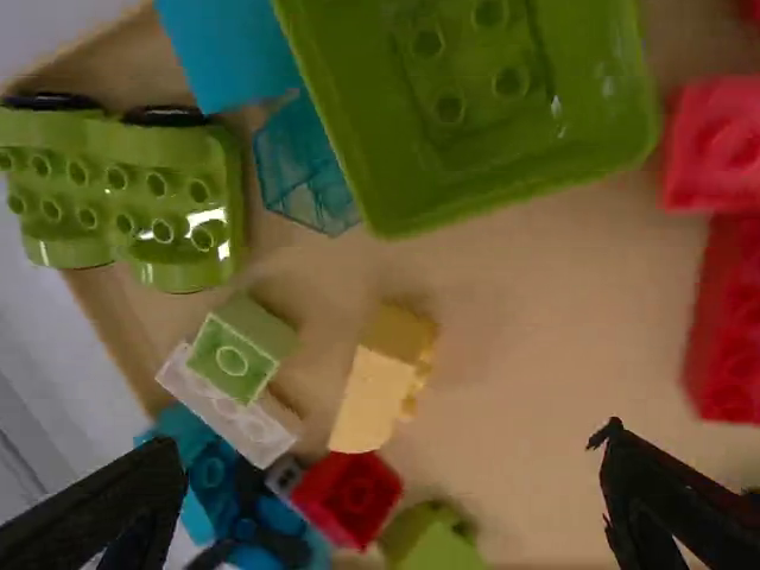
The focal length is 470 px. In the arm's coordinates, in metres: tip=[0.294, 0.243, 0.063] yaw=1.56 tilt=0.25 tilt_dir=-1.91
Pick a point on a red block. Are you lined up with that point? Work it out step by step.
Red block: at (347, 495)
Going straight down, the gripper lands at: (445, 302)
Error right in the image ≈ -0.036 m
Error up in the image ≈ -0.086 m
Image right, in the arm's axes = (cos(yaw), sin(yaw)) = (cos(1.56), sin(1.56)) = (0.011, 1.000)
Image up, in the arm's axes = (-sin(yaw), cos(yaw)) = (-1.000, 0.011)
Move = error right × image right + error up × image up = -0.036 × (0.011, 1.000) + (-0.086) × (-1.000, 0.011) = (0.086, -0.037) m
Goal = tip + move = (0.294, 0.243) + (0.086, -0.037) = (0.380, 0.206) m
Distance to move = √(0.086² + (-0.037)²) = 0.094 m
Lined up (within 0.02 m)? 0.094 ≥ 0.02, so no
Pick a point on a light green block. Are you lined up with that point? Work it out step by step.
Light green block: at (429, 537)
Going straight down, the gripper lands at: (445, 302)
Error right in the image ≈ -0.001 m
Error up in the image ≈ -0.103 m
Image right, in the arm's axes = (cos(yaw), sin(yaw)) = (cos(1.56), sin(1.56)) = (0.011, 1.000)
Image up, in the arm's axes = (-sin(yaw), cos(yaw)) = (-1.000, 0.011)
Move = error right × image right + error up × image up = -0.001 × (0.011, 1.000) + (-0.103) × (-1.000, 0.011) = (0.103, -0.002) m
Goal = tip + move = (0.294, 0.243) + (0.103, -0.002) = (0.397, 0.241) m
Distance to move = √(0.103² + (-0.002)²) = 0.103 m
Lined up (within 0.02 m)? 0.103 ≥ 0.02, so no
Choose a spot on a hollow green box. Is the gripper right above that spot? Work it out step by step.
Hollow green box: at (241, 344)
Going straight down, the gripper lands at: (445, 302)
Error right in the image ≈ -0.074 m
Error up in the image ≈ -0.017 m
Image right, in the arm's axes = (cos(yaw), sin(yaw)) = (cos(1.56), sin(1.56)) = (0.011, 1.000)
Image up, in the arm's axes = (-sin(yaw), cos(yaw)) = (-1.000, 0.011)
Move = error right × image right + error up × image up = -0.074 × (0.011, 1.000) + (-0.017) × (-1.000, 0.011) = (0.016, -0.074) m
Goal = tip + move = (0.294, 0.243) + (0.016, -0.074) = (0.310, 0.169) m
Distance to move = √(0.016² + (-0.074)²) = 0.076 m
Lined up (within 0.02 m)? 0.076 ≥ 0.02, so no
